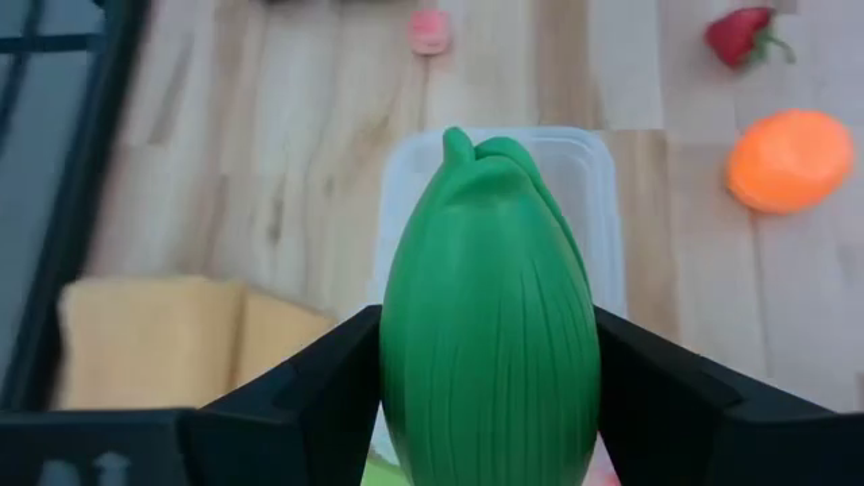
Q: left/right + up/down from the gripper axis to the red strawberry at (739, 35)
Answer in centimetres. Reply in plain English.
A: In the gripper's own frame, pointing the fingers straight at the red strawberry at (739, 35) calls for a shift of 17.1 cm right and 8.6 cm up.
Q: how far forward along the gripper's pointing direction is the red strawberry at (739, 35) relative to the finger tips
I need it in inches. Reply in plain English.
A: Along where the gripper points, the separation between its tips and the red strawberry at (739, 35) is 7.6 in.
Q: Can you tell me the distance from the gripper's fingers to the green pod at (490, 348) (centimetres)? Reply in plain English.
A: The straight-line distance between the gripper tips and the green pod at (490, 348) is 3.9 cm.
